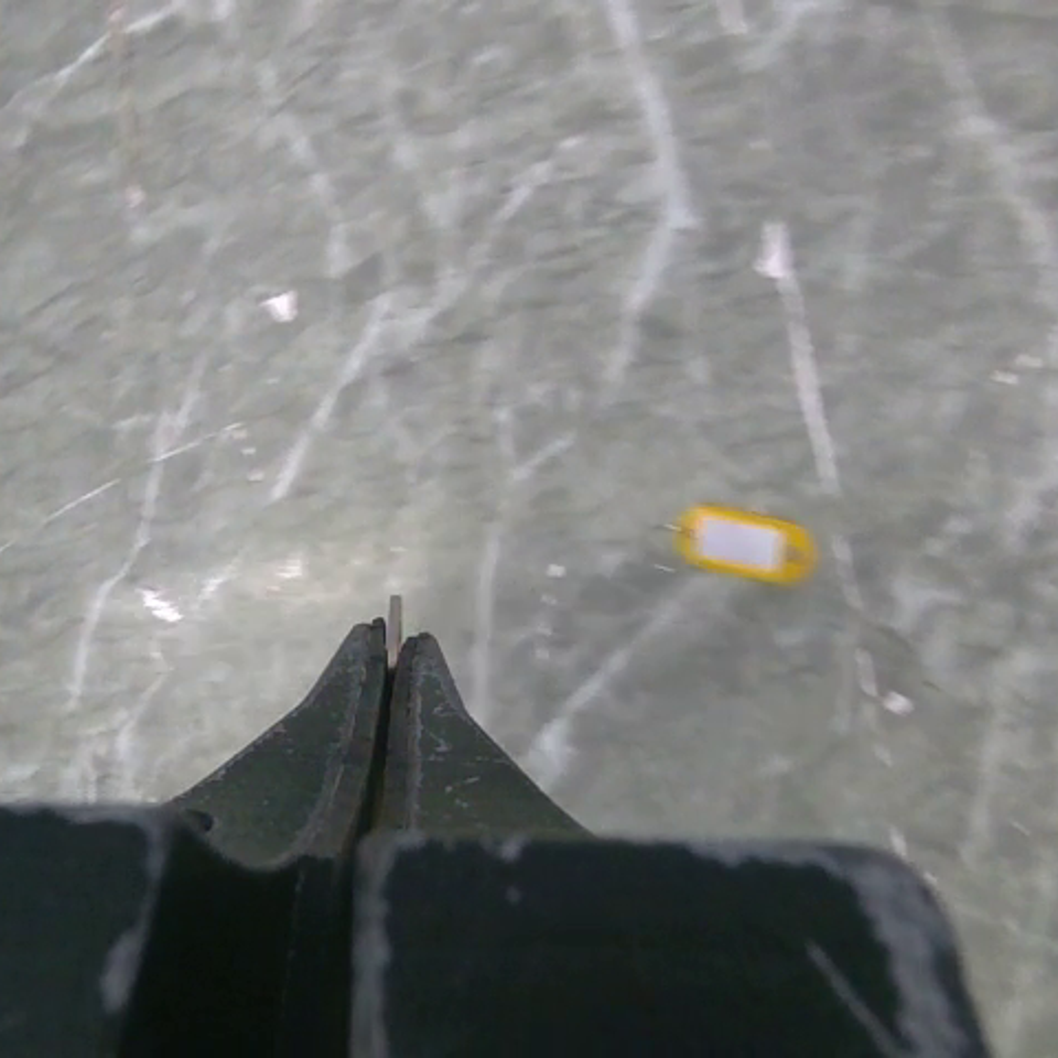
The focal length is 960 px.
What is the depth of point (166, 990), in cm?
3.7
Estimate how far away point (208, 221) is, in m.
0.344
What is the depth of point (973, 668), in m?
0.331
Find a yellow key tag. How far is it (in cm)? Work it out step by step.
Pixel: (750, 545)
Endpoints: (675, 530), (813, 558)
Size in the image = √((813 − 675)² + (558 − 530)²) = 141 px
True size ≈ 4.9 cm
Depth = focal length × true size / size in the image = 960 × 4.9 / 141 = 33.4 cm
